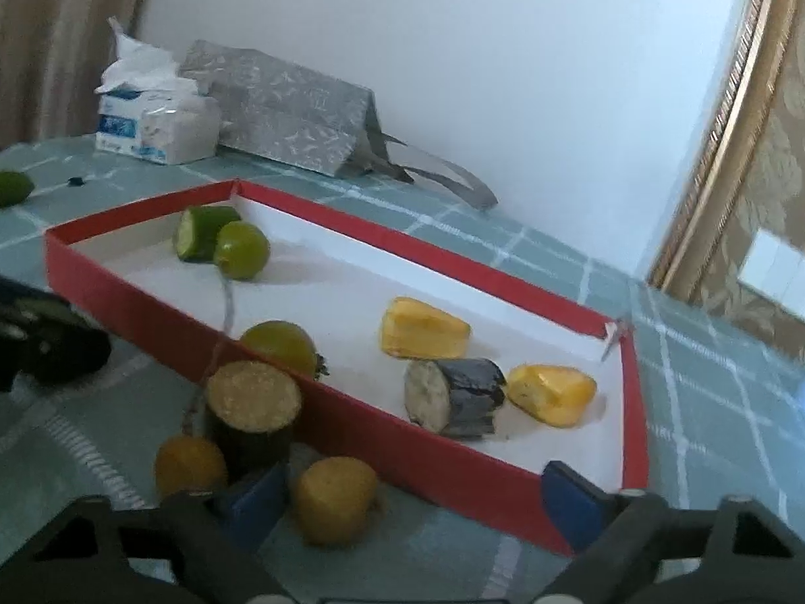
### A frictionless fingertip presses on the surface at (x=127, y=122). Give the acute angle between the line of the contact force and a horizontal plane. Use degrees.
4 degrees

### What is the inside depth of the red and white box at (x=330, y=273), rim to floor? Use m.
0.03 m

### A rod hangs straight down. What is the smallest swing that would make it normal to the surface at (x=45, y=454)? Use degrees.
0 degrees

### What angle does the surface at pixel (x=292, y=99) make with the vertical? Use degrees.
6 degrees

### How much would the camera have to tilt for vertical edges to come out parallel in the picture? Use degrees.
25 degrees

